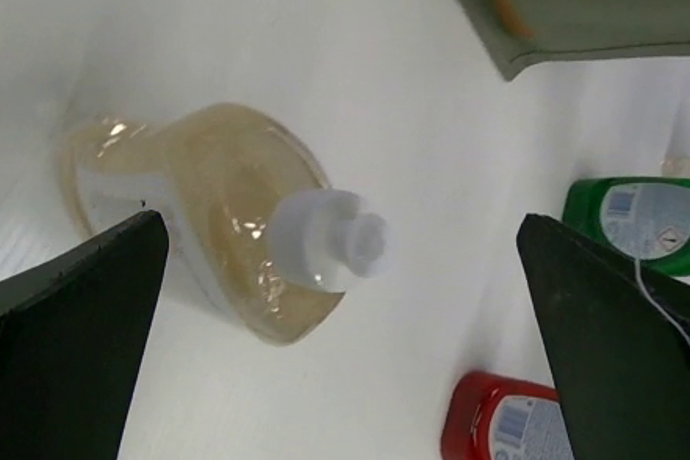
- is the red bottle on the gripper's right side
- Yes.
